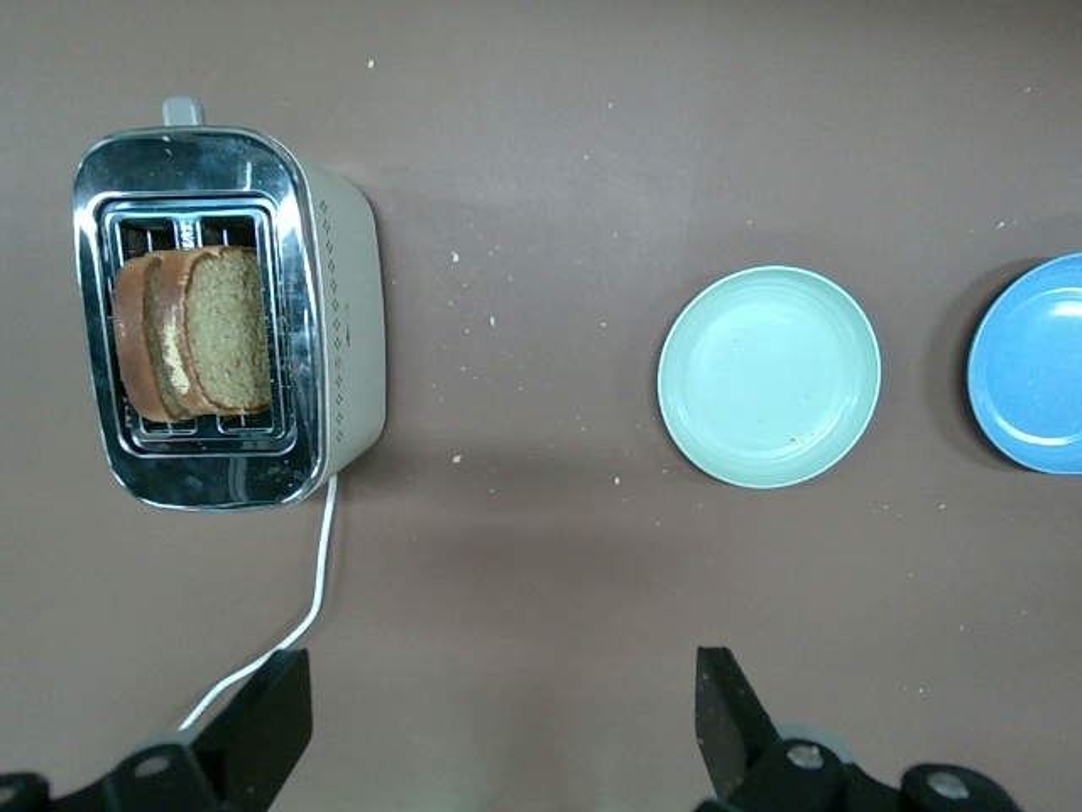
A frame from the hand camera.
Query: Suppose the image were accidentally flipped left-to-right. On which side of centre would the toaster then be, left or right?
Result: right
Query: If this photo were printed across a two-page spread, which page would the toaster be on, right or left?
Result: left
